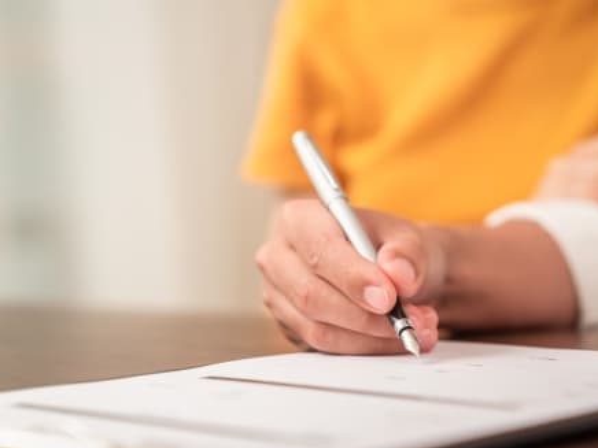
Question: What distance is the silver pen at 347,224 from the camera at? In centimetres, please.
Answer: 98.5 centimetres from the camera.

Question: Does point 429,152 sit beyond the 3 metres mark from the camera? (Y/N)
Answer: N

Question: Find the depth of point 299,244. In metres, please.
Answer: Somewhere near 1.009 metres.

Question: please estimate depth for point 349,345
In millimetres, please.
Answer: I'd estimate 943 millimetres.

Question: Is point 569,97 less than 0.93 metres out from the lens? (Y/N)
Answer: N

